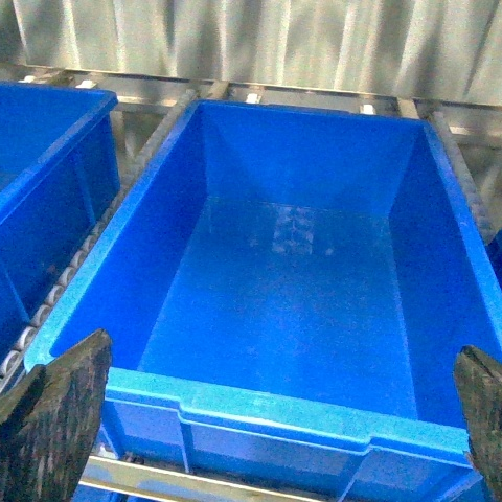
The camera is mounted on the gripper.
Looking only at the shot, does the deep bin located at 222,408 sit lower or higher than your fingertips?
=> Lower.
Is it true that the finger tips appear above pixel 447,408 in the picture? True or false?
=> True.
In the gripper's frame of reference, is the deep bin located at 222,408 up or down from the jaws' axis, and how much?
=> Down: 0.146 m.
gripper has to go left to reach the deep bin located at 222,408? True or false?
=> True.
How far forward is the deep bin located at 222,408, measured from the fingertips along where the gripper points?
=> 0.103 m.
